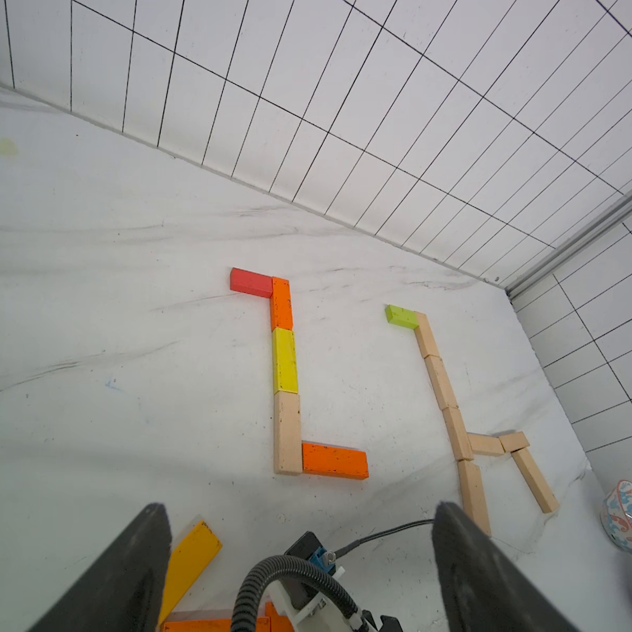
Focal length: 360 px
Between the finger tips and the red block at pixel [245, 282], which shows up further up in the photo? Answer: the red block at pixel [245, 282]
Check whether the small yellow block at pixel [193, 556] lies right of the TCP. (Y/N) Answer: N
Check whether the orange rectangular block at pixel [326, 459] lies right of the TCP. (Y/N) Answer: Y
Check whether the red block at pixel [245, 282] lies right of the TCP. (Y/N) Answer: N
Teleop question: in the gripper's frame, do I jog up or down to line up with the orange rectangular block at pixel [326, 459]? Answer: down
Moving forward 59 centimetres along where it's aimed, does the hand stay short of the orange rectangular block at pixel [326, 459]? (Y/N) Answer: N
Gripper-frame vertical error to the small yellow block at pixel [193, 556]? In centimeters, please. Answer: down 22.1 centimetres
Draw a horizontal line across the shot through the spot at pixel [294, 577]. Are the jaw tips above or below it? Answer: above
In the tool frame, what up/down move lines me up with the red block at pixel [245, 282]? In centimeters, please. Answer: down 9.7 centimetres
